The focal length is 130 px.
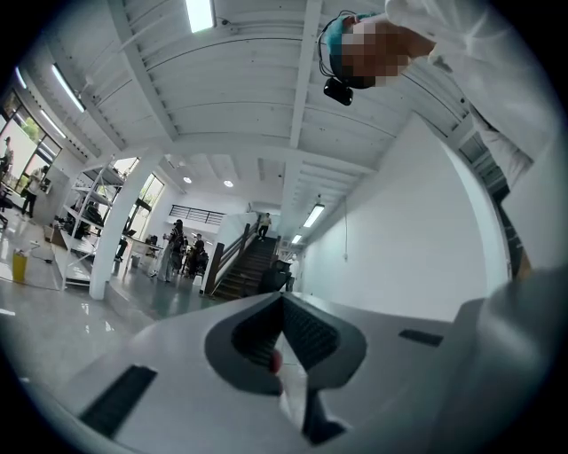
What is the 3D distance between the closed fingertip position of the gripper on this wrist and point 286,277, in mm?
1898

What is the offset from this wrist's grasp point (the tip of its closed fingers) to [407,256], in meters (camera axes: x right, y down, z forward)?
(1.147, 0.224, 0.868)

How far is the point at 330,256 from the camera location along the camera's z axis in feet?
9.499

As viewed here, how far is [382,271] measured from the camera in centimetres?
127.1

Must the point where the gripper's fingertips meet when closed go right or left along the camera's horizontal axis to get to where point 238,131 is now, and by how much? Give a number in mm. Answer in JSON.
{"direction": "left", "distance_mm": 650}

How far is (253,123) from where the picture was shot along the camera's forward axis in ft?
4.817

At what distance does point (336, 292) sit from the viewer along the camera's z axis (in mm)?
2240

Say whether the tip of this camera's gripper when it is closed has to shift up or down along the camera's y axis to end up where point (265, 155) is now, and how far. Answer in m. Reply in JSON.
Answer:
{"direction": "up", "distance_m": 1.028}

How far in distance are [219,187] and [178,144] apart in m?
5.240

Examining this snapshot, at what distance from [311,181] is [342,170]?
575 mm

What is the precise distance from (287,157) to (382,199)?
1359mm

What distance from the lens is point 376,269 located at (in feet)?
4.559

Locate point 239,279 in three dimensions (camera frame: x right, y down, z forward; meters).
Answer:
(-1.254, 1.471, 3.491)

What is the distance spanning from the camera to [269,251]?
5263 millimetres

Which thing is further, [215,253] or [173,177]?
[173,177]

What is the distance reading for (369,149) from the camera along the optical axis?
149.4 centimetres

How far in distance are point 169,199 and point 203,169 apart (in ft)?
8.681

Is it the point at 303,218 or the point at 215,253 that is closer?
the point at 215,253

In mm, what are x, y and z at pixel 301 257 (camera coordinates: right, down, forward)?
(695, 1249, 5363)

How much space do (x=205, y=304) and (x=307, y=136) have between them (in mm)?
3147

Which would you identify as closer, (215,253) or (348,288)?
(348,288)

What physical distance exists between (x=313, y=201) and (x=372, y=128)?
190.3 centimetres

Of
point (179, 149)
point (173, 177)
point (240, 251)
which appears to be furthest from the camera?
point (173, 177)

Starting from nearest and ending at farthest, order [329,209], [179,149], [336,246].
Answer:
[179,149], [336,246], [329,209]

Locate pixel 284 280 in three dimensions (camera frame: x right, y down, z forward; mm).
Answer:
(3, 785, 1879)

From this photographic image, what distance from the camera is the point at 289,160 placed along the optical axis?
1726 millimetres

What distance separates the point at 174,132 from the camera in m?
1.484
